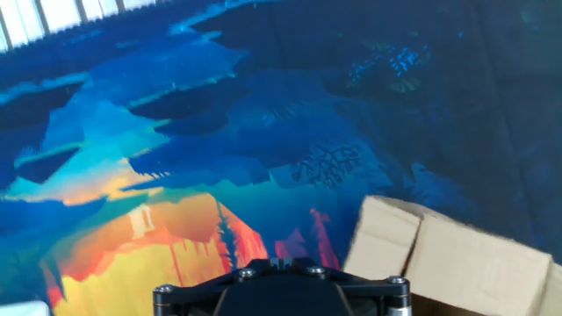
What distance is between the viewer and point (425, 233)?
28.9 cm

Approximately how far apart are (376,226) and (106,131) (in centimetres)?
29.1

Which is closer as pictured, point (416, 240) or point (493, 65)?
point (416, 240)

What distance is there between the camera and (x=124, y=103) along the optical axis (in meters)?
0.413

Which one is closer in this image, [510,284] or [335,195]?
[510,284]

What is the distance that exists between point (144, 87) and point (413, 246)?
0.304 metres

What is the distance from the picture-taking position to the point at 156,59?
0.415 meters

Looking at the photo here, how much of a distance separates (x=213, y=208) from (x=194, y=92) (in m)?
0.124

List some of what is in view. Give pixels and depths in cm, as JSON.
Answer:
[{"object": "box", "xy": [457, 258], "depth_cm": 29.2}]

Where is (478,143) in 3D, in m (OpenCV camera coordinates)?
(0.213, -0.022, 0.438)

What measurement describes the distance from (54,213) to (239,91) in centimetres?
22.8

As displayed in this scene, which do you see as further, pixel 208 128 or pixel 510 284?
pixel 208 128

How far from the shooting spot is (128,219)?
1.359ft

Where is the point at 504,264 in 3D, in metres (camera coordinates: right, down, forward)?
(0.162, 0.075, 0.294)

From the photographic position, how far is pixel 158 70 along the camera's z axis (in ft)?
1.362

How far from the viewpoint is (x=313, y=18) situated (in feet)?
1.396

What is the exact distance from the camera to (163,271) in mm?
417

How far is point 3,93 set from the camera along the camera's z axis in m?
0.406
